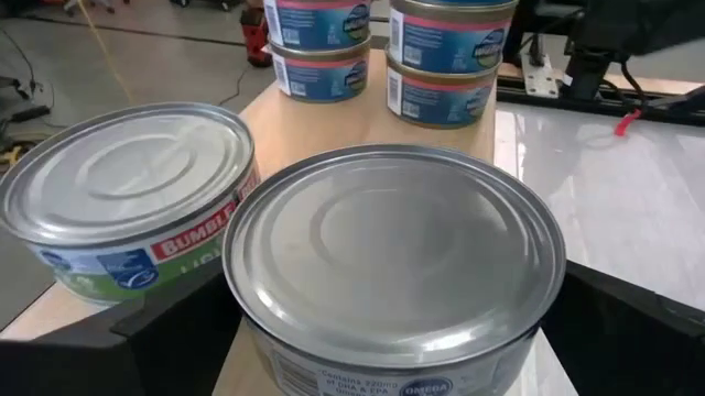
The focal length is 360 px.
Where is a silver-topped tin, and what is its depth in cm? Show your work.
Location: (397, 264)
Edges: (224, 270), (564, 270)
Size in pixels = 564 - 224 = 340 px
Actual size: about 7.9 cm
Distance = focal length * actual size / size in pixels = 360 * 7.9 / 340 = 8.4 cm
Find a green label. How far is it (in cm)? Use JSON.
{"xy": [90, 286], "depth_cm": 12.7}
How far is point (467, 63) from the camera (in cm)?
23.3
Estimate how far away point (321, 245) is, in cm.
8.9
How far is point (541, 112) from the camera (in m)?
0.573
